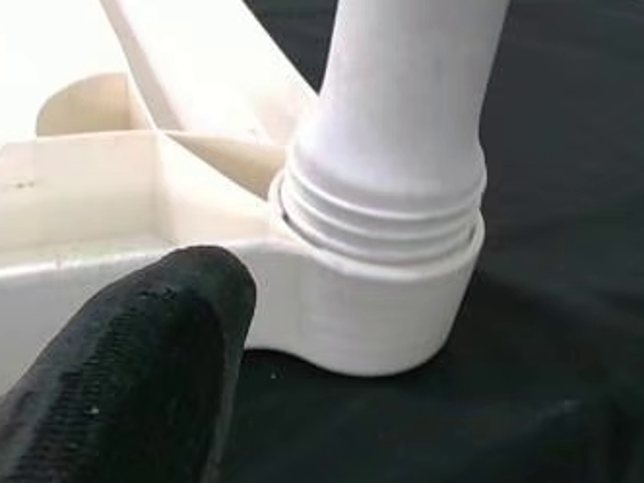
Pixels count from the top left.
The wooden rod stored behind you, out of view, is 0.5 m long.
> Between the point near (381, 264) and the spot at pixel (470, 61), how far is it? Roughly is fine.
5 centimetres
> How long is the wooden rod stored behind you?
0.5 m long
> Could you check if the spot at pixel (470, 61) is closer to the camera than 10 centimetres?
nope
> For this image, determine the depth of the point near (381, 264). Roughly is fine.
17 centimetres
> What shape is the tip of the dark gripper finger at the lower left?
Rounded and blunt
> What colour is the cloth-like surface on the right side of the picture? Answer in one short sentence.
The surface is black.
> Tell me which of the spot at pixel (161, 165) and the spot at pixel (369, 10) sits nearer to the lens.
the spot at pixel (369, 10)
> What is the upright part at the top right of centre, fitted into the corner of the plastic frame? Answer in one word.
Leg
